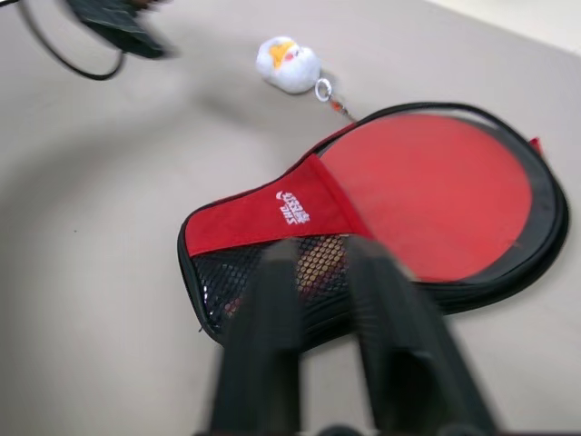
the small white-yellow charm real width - 4.5 cm
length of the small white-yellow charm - 6.5 cm
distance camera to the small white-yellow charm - 34.1 cm
